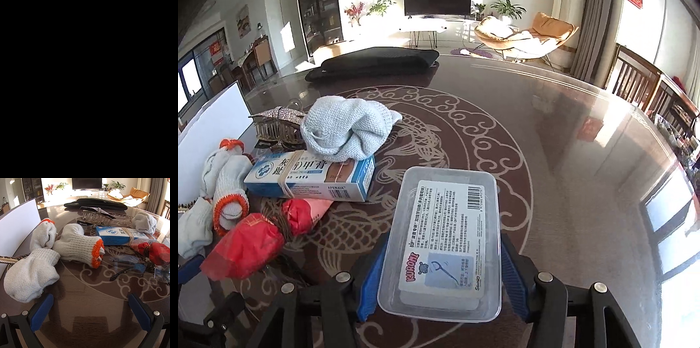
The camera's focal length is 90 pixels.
Check which of the spot at (127, 336) and the spot at (65, 208) is farther from the camera. The spot at (65, 208), I'd say.
The spot at (49, 229) nearer to the lens than the spot at (33, 228)? yes
quick q: the spot at (59, 340) under 44 millimeters from the cam? no
